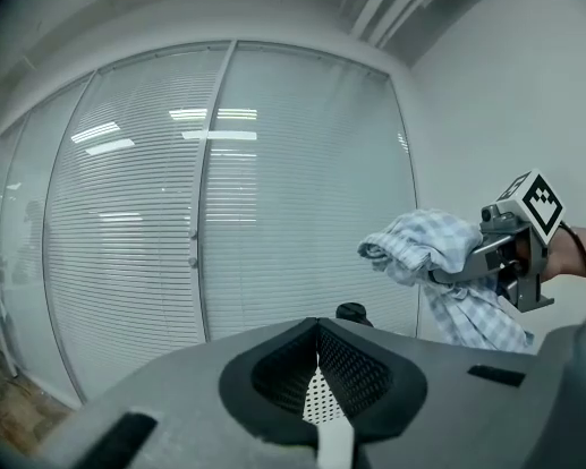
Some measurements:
Query: Give me the depth of point (260, 206).
Result: around 70.3 centimetres
Query: Compute the depth of point (163, 276) in camera coordinates.
Result: around 61.5 centimetres
Query: camera to point (467, 195) distance pls
Result: around 65.3 centimetres
Query: need distance point (366, 101) to point (404, 102)
Result: around 33.5 centimetres
Query: Depth ordering question: point (404, 102) in front of point (279, 223) relative to the camera? Reply YES or NO.
Result: NO
